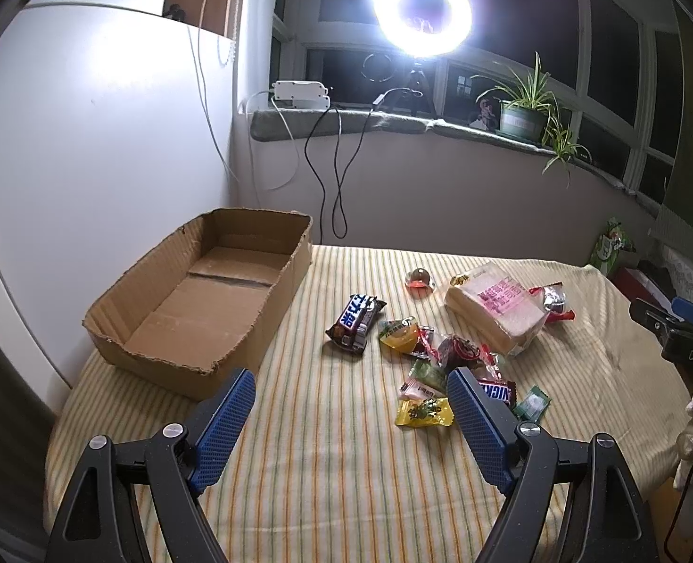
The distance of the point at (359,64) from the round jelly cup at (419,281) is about 1.331 metres.
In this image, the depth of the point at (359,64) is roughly 1.137 metres.
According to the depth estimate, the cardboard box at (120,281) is 0.235 metres from the camera.
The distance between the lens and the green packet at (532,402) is 0.211 metres.
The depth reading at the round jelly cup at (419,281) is 0.347 metres.
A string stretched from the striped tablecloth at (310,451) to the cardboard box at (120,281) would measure 0.248 metres.
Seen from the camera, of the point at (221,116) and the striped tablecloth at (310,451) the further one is the point at (221,116).
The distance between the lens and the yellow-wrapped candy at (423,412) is 0.202 metres.
